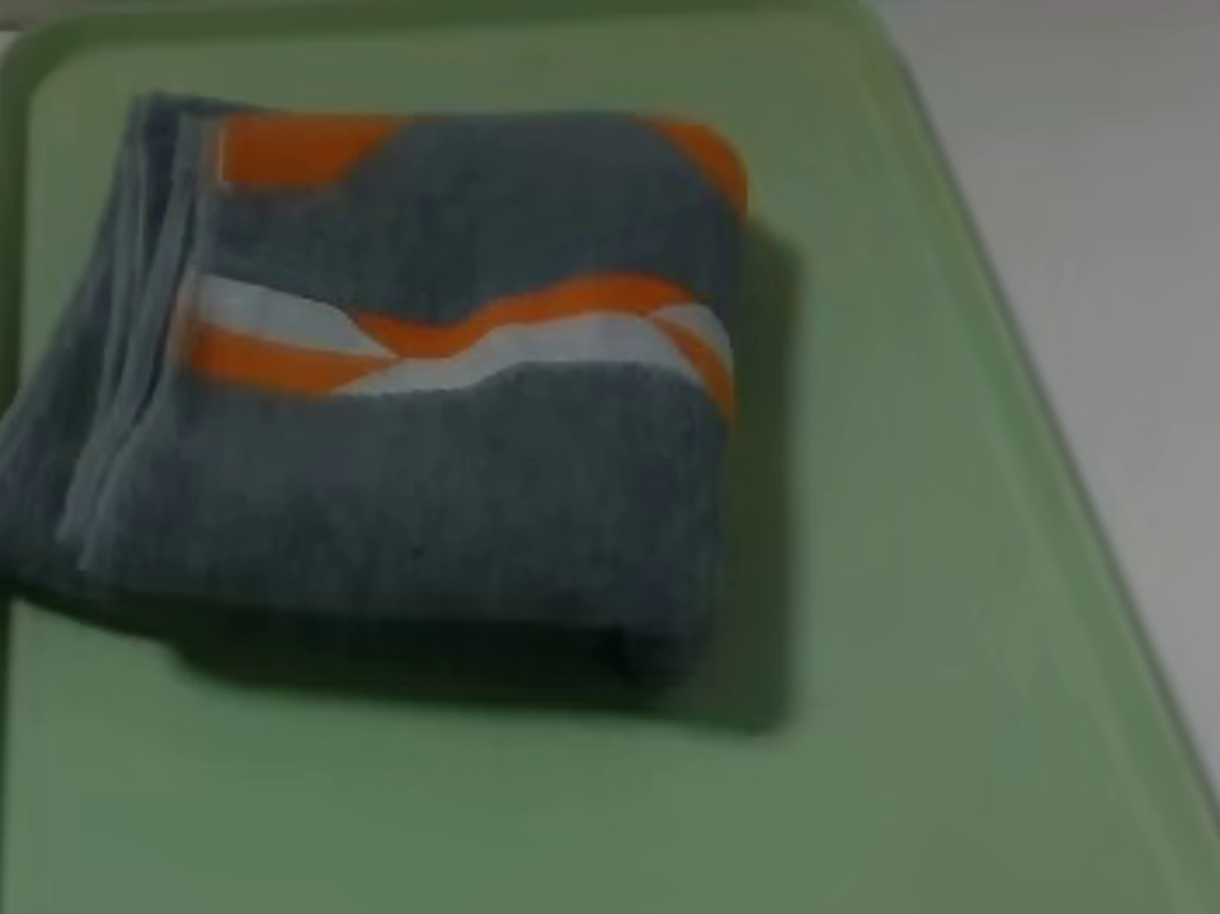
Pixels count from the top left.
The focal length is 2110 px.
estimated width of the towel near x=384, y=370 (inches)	6.5
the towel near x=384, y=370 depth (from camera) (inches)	19.3
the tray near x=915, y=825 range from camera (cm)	45.9
